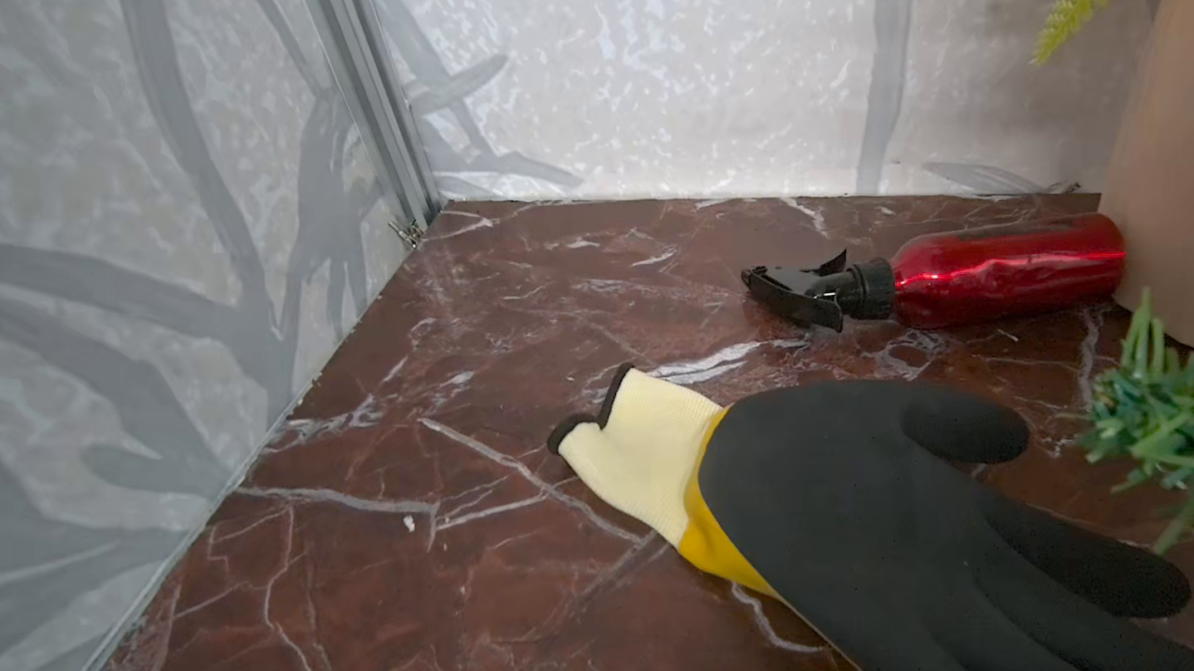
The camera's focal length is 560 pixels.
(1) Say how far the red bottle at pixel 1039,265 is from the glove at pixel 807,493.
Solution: 19.2 centimetres
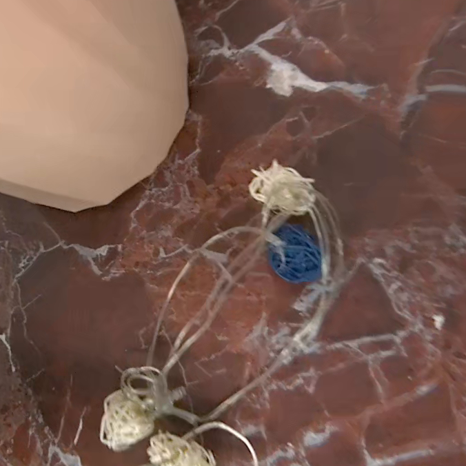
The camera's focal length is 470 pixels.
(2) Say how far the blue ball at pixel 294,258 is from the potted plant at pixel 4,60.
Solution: 15.5 centimetres
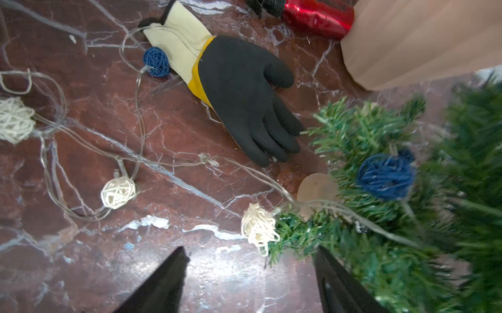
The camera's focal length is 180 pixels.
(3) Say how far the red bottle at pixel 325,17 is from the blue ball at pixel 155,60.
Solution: 25.2 centimetres
